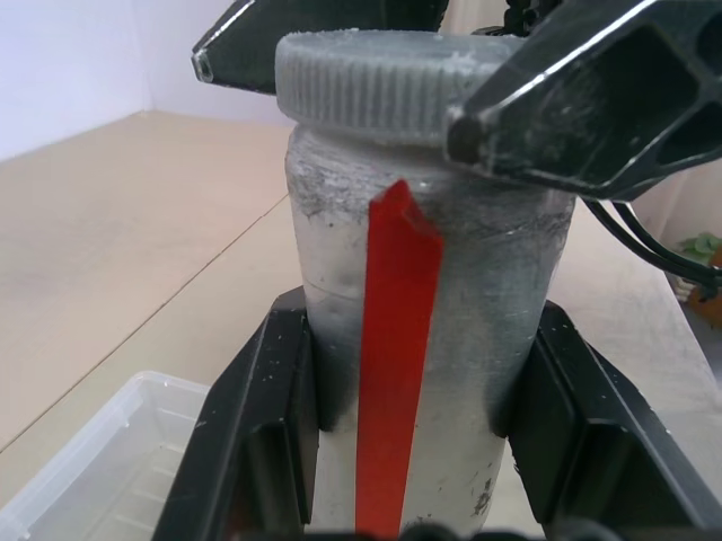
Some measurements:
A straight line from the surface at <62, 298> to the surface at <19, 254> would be 100 millimetres long.
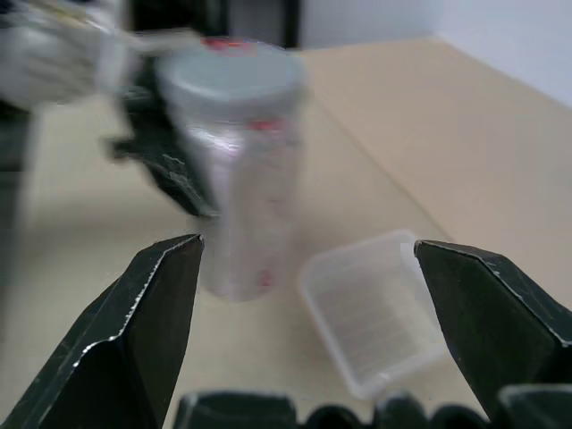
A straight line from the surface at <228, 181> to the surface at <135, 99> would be 65 millimetres long.
